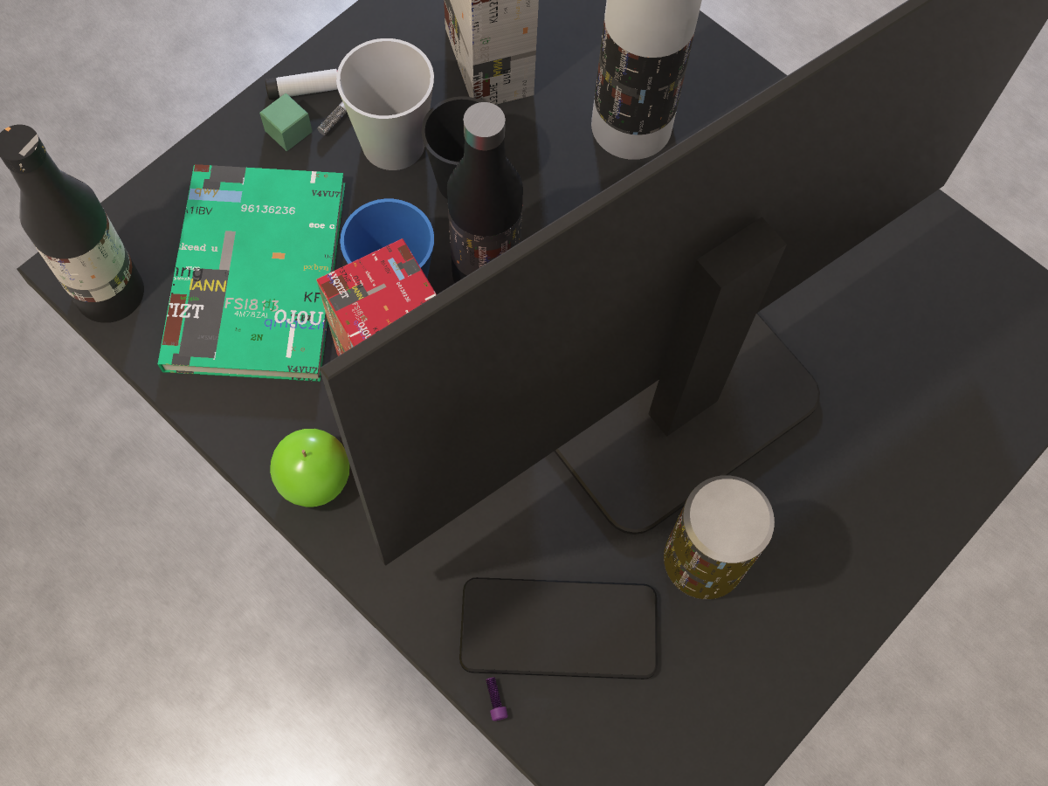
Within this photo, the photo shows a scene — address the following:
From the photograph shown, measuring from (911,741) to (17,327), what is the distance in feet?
5.067

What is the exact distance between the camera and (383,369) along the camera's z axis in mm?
634

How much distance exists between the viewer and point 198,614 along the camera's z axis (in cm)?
187.6

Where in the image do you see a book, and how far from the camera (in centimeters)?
(252, 273), 108.5 centimeters

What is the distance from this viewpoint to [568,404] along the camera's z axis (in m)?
0.888

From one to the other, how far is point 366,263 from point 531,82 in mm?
350

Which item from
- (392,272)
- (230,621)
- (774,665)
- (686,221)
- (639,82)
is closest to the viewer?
(686,221)

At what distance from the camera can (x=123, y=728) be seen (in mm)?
1810

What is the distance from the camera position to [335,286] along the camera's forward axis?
89.1cm

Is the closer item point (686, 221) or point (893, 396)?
point (686, 221)

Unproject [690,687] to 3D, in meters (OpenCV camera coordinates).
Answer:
(0.130, 0.230, 0.975)

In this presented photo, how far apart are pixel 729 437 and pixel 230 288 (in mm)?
445

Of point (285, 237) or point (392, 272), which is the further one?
point (285, 237)

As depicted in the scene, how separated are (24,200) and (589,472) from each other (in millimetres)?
484

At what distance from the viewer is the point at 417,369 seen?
66.2cm

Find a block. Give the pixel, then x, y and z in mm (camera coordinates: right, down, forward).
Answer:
(286, 121), at (-215, -245, 1129)

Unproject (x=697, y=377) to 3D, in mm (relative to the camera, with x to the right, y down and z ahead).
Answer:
(131, -12, 946)

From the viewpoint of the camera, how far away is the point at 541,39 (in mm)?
1209

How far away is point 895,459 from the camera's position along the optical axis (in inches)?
41.40
